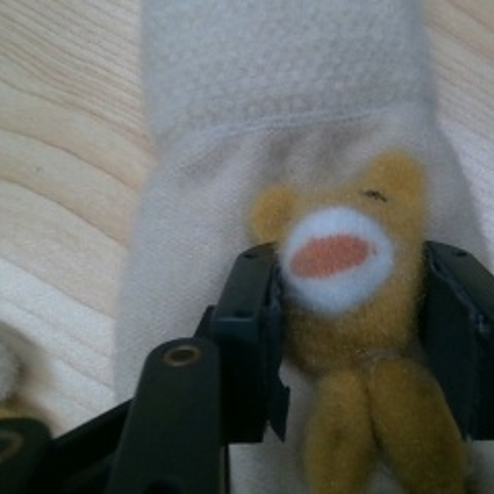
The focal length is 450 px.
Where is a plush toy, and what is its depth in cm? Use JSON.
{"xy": [344, 231], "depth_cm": 8.6}
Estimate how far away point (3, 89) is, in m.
0.126
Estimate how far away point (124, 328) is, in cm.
11.4
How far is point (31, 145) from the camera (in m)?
0.123
